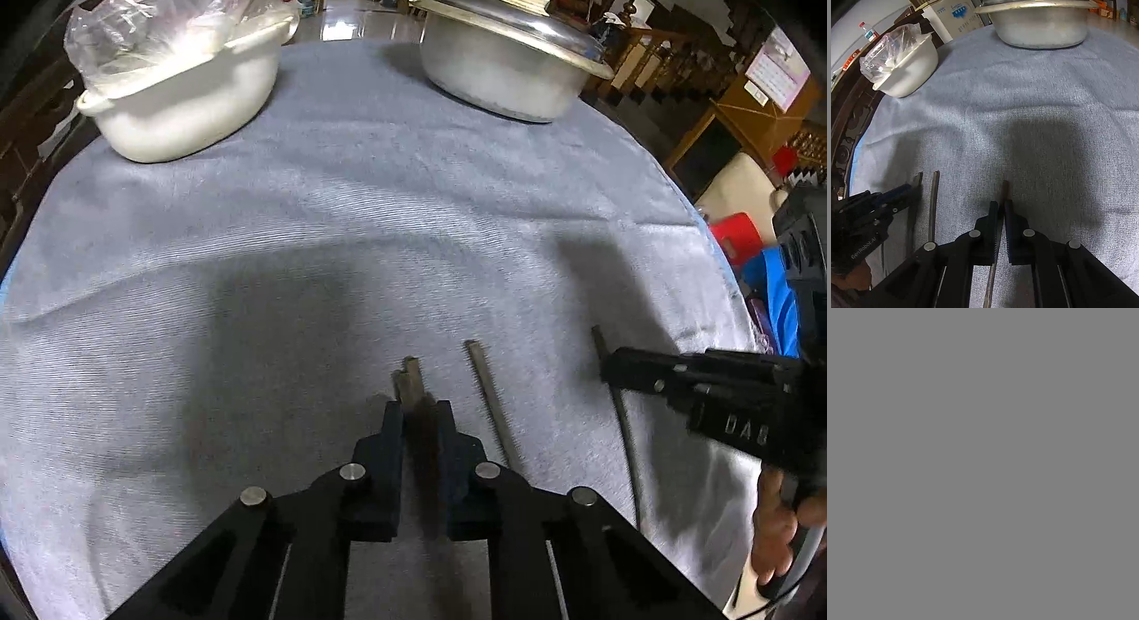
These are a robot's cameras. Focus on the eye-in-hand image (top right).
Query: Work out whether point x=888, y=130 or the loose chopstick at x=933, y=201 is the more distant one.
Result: Point x=888, y=130 is further away.
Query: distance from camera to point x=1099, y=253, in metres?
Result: Somewhere near 0.070 m.
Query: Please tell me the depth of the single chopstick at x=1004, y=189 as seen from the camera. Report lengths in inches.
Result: Roughly 4.9 in from the viewpoint.
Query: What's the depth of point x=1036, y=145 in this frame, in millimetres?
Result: I'd estimate 129 mm.
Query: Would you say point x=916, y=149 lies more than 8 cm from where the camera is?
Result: Yes.
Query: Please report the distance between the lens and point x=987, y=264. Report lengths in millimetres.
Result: 62 mm or so.
